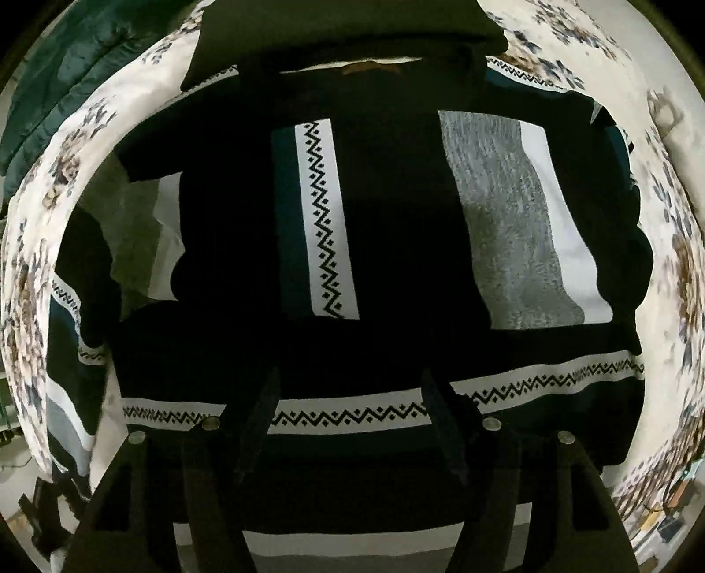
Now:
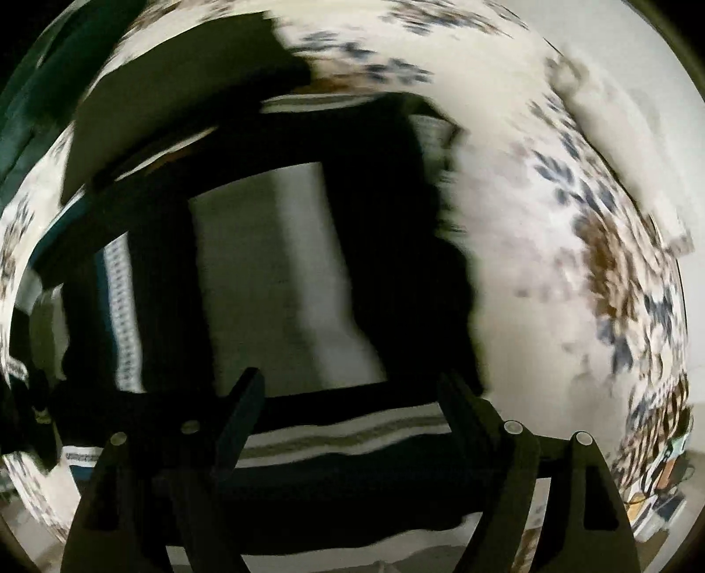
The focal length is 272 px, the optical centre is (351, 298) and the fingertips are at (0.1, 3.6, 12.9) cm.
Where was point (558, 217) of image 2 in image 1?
[665, 231]
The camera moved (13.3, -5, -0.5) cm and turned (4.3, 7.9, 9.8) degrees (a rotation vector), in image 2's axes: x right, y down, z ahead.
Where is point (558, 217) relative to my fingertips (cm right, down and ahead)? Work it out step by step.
In image 1: (665, 231)
Lens distortion: too large to triangulate
Estimated depth ≈ 20.7 cm
Right of the camera ≈ 21.1 cm
Down from the camera ≈ -8.2 cm
Offset = (right, down, depth) − fingertips = (21.1, -8.2, 20.7) − (0.1, 3.6, 12.9) = (21.0, -11.8, 7.8) cm
Would closing now pinch that exact spot? no
